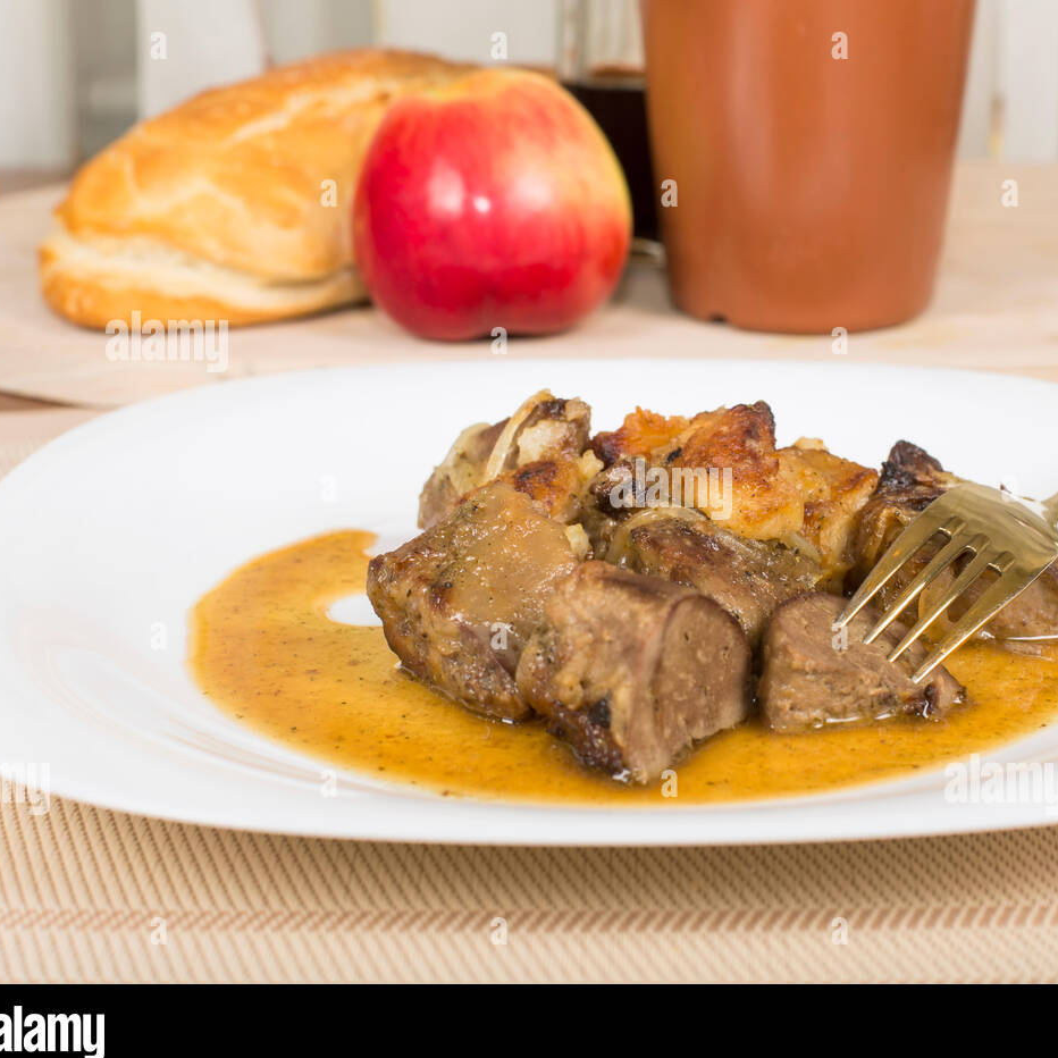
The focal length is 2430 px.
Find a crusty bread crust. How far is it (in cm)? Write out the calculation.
Pixel: (229, 196)
Edges: (50, 303), (469, 67)
Span in the image = √((469 − 50)² + (303 − 67)²) = 481 px
Real span ≈ 12.9 cm
Depth = focal length × real span / span in the image = 2430 × 12.9 / 481 = 65.2 cm
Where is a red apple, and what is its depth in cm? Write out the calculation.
Pixel: (489, 210)
Edges: (354, 245), (622, 175)
Span in the image = √((622 − 354)² + (245 − 175)²) = 277 px
Real span ≈ 7.2 cm
Depth = focal length × real span / span in the image = 2430 × 7.2 / 277 = 63.2 cm
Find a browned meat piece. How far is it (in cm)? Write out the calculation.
Pixel: (735, 479)
Edges: (593, 443), (858, 509)
Span in the image = √((858 − 593)² + (509 − 443)²) = 273 px
Real span ≈ 5.3 cm
Depth = focal length × real span / span in the image = 2430 × 5.3 / 273 = 47.2 cm
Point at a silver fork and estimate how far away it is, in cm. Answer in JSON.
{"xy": [1033, 523], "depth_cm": 46.6}
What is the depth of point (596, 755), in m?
0.41
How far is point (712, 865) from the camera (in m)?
0.39
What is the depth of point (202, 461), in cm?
52.5
